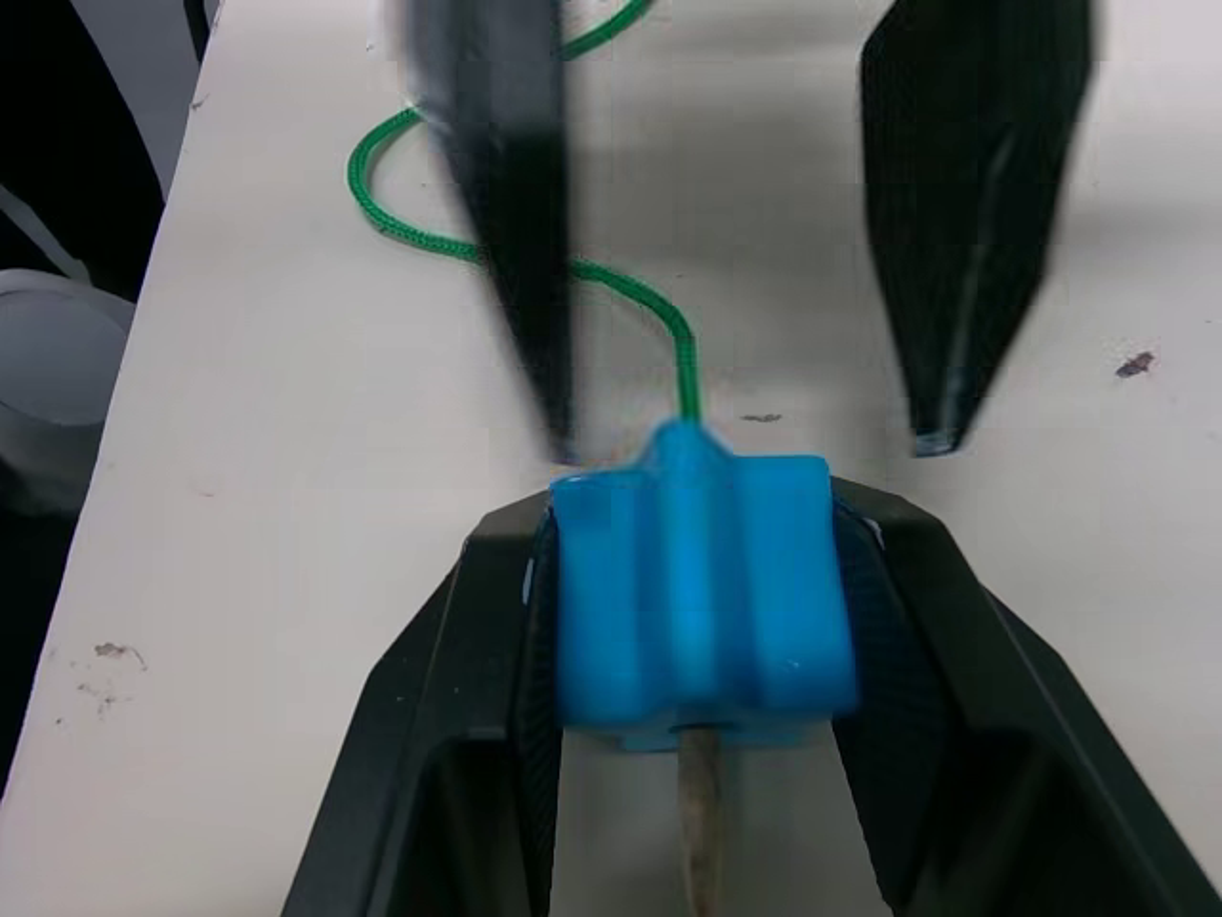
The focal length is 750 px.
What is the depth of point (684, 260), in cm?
11.4
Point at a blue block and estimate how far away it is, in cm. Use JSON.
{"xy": [701, 597], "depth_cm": 7.1}
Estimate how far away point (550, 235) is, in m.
0.07
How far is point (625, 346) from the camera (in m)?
0.11
